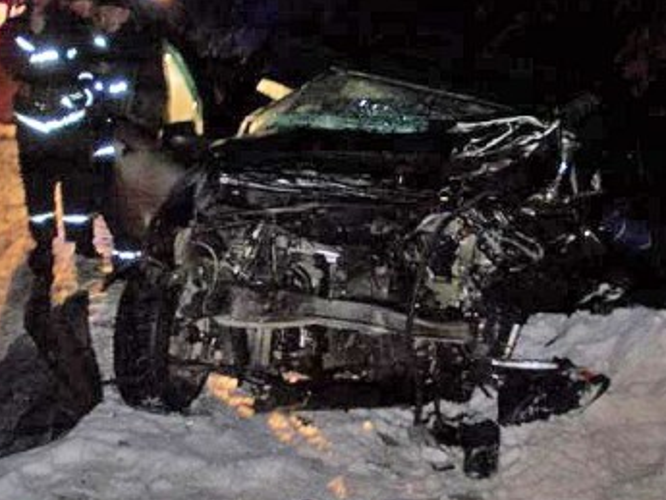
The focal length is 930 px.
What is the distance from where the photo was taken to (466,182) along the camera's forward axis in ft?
12.7

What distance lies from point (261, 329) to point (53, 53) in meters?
2.58

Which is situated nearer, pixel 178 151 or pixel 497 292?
pixel 497 292

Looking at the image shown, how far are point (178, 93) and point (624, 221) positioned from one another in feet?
9.30

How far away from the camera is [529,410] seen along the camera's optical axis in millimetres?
4077

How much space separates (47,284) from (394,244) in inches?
107

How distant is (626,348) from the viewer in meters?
4.50

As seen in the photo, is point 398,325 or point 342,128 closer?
point 398,325

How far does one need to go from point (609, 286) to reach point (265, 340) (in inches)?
68.4

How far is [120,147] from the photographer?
18.7 feet

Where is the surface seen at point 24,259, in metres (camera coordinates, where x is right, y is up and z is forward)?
(-2.12, -0.07, 6.34)

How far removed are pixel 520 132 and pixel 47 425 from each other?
246 cm

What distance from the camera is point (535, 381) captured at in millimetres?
4010

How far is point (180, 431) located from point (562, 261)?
5.98 feet

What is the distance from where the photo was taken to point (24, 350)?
4.87 metres

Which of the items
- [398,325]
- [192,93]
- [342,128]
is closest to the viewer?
[398,325]

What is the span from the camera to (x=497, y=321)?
3.90 meters

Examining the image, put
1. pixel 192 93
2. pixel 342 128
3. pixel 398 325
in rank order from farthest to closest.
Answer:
1. pixel 192 93
2. pixel 342 128
3. pixel 398 325

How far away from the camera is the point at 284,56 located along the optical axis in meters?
6.50

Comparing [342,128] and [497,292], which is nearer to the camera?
[497,292]

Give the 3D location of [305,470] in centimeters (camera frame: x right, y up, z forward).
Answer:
(-11, -90, 385)

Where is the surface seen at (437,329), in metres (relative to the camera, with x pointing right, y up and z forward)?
(0.42, -0.32, 3.80)

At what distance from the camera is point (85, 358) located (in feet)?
13.8
